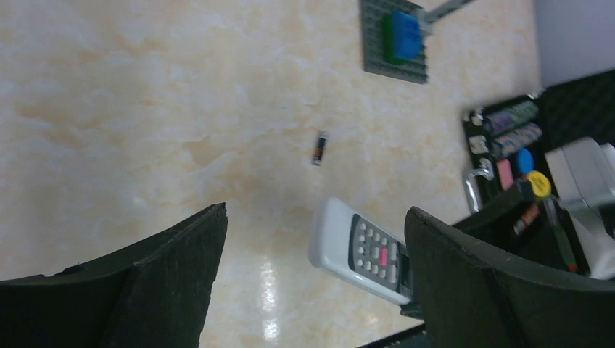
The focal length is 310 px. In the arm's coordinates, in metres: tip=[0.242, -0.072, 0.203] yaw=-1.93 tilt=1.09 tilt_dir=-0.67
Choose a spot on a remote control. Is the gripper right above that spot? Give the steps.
Remote control: at (357, 251)
Going straight down, the gripper lands at: (214, 215)
Gap right in the picture ≈ 0.074 m
Gap up in the picture ≈ -0.026 m
Picture right, in the arm's axes = (cos(yaw), sin(yaw)) = (cos(-1.93), sin(-1.93)) = (-0.352, -0.936)
Picture up, in the arm's axes = (-sin(yaw), cos(yaw)) = (0.936, -0.352)
Move = gap right * picture right + gap up * picture up = 0.074 * (-0.352, -0.936) + (-0.026) * (0.936, -0.352) = (-0.050, -0.060) m
Target = tip + move = (0.242, -0.072) + (-0.050, -0.060) = (0.192, -0.132) m
Length of the move = sqrt((-0.050)^2 + (-0.060)^2) = 0.078 m
Lined up (within 0.02 m)? 0.078 >= 0.02, so no
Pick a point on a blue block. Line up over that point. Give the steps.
Blue block: at (406, 29)
Going straight down, the gripper lands at: (214, 215)
Gap right in the picture ≈ 0.231 m
Gap up in the picture ≈ 0.251 m
Picture right, in the arm's axes = (cos(yaw), sin(yaw)) = (cos(-1.93), sin(-1.93)) = (-0.352, -0.936)
Picture up, in the arm's axes = (-sin(yaw), cos(yaw)) = (0.936, -0.352)
Move = gap right * picture right + gap up * picture up = 0.231 * (-0.352, -0.936) + 0.251 * (0.936, -0.352) = (0.154, -0.305) m
Target = tip + move = (0.242, -0.072) + (0.154, -0.305) = (0.396, -0.377) m
Length of the move = sqrt(0.154^2 + (-0.305)^2) = 0.342 m
Lined up already (within 0.02 m)? 0.342 >= 0.02, so no
